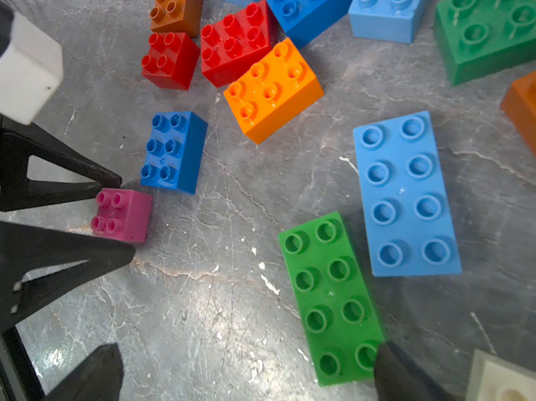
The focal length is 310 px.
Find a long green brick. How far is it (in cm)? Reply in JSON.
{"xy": [331, 299], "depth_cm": 13.4}
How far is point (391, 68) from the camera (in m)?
0.16
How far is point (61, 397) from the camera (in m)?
0.07
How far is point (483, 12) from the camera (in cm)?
13.0
